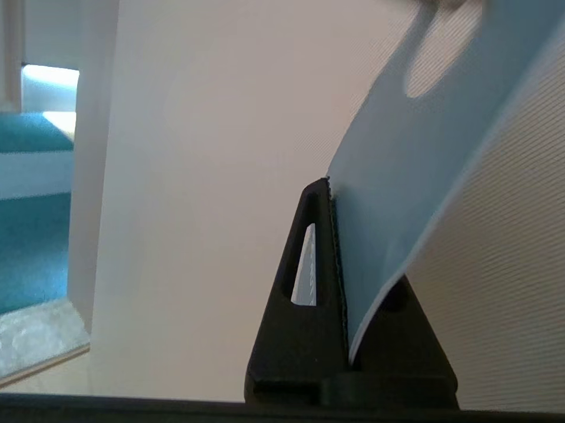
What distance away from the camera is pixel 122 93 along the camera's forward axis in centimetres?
66.5

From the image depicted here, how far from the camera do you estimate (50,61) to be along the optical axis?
257.7cm

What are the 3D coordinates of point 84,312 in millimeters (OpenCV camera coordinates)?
(-592, 302, 1148)

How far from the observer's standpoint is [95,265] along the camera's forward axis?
1.00m

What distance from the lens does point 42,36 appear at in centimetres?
249.1

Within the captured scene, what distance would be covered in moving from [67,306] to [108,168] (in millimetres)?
681

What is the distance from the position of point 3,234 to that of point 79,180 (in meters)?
0.69

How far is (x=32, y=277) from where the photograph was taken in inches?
51.81

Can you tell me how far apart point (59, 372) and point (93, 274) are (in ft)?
0.96

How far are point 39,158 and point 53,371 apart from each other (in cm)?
138.1

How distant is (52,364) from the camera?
105.0cm

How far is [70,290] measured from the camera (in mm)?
1230

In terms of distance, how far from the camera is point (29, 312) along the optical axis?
3.836 ft

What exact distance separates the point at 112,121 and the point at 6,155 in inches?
64.76

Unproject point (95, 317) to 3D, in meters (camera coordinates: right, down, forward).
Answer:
(-0.463, 0.264, 0.951)

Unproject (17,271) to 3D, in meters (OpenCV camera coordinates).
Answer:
(-0.906, 0.205, 1.320)

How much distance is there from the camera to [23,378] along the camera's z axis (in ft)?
3.29

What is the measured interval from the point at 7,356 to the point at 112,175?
668 mm
